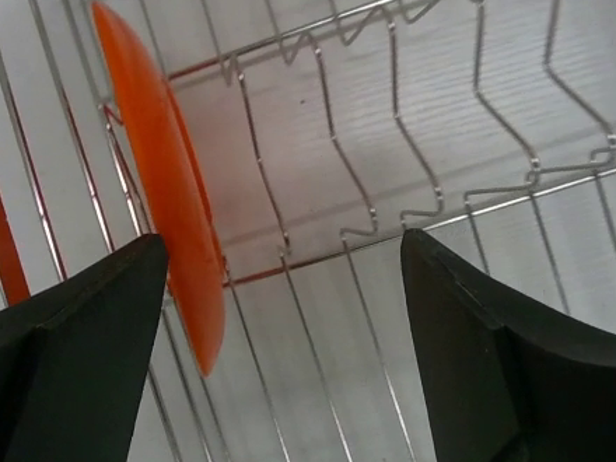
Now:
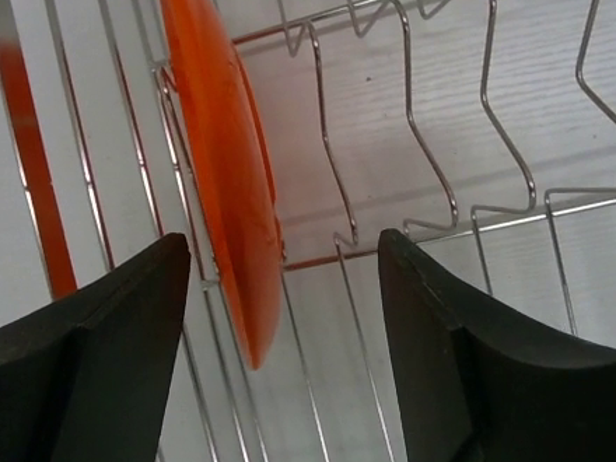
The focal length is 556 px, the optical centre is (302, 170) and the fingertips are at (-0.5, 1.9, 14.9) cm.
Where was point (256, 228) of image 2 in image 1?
[194, 247]
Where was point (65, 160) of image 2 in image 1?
[18, 196]
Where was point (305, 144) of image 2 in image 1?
[243, 167]
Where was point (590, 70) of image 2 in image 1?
[499, 82]
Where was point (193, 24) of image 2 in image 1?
[124, 64]
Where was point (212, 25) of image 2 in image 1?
[142, 64]
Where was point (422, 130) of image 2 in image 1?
[345, 149]
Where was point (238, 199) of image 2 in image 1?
[177, 221]
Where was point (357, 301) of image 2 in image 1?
[306, 309]
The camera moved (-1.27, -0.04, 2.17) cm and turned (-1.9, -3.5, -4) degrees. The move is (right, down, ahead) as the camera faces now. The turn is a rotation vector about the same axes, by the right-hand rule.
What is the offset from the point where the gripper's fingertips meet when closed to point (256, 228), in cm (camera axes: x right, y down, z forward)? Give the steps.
In image 1: (194, 247)
Lens distortion: small
With the camera's turn undone = (194, 247) rotated by (1.9, 3.5, 4) degrees = (225, 221)
Parallax in x = 225 - 256 = -31 px
Pixels from centre = 225 - 302 = -77 px
Depth = (focal length * move right - pixels from centre * move ahead) / parallax = (556 * (-1.27) - (-77) * 2.17) / (-31) = (-706.12 - (-167.09)) / (-31) = -539.03 / (-31) = 17.4 cm
Right of the camera = (x - centre x) * depth / focal length = (256 - 302) * 17.4 / 556 = -1.4 cm
Down from the camera = (y - centre y) * depth / focal length = (228 - 170) * 17.4 / 556 = 1.8 cm
Offset = (right, down, depth) - fingertips = (-1.4, 1.8, 17.4) - (-0.5, 1.9, 14.9) = (-0.9, -0.1, 2.5) cm
Between the fingers? no
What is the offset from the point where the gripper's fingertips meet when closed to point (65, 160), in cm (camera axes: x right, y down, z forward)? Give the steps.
In image 1: (18, 196)
Lens distortion: small
With the camera's turn undone = (18, 196) rotated by (1.9, 3.5, 4) degrees = (59, 159)
Parallax in x = 59 - 65 = -6 px, too small to triangulate
Estimated depth ~ 30.3 cm
Right of the camera = (x - centre x) * depth / focal length = (65 - 302) * 30.3 / 556 = -12.9 cm
Down from the camera = (y - centre y) * depth / focal length = (160 - 170) * 30.3 / 556 = -0.5 cm
Offset = (right, down, depth) - fingertips = (-12.9, -0.5, 30.3) - (-0.5, 1.9, 14.9) = (-12.4, -2.4, 15.4) cm
Between the fingers? no
